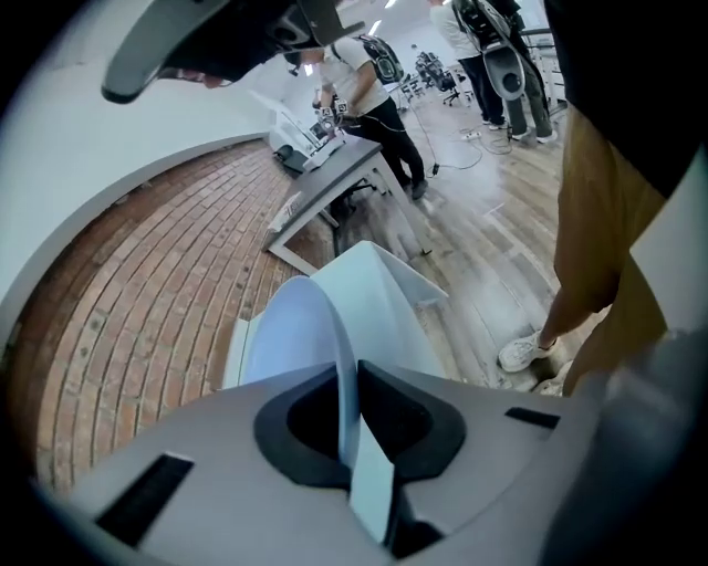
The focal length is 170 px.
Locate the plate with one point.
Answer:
[290, 332]

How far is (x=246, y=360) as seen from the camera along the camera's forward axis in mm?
416

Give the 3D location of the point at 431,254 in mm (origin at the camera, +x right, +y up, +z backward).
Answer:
(559, 188, -1135)

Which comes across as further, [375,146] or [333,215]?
[333,215]

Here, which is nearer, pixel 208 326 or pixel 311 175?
pixel 208 326

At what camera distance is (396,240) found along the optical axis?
4.708 ft

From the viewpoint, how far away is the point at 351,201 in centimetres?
235.4

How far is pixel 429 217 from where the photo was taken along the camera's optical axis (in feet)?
4.297

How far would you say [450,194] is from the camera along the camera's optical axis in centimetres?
127.2

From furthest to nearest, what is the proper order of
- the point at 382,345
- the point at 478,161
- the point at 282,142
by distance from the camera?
1. the point at 282,142
2. the point at 478,161
3. the point at 382,345

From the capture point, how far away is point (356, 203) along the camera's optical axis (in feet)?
7.477

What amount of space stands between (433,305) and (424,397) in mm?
1011

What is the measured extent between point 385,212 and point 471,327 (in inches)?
55.94

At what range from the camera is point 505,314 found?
67.7cm

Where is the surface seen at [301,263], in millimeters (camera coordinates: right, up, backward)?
(-359, 118, -1108)

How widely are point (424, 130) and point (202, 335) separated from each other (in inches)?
149.84

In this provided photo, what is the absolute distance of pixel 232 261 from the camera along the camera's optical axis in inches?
28.74

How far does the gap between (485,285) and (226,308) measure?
1.293 m
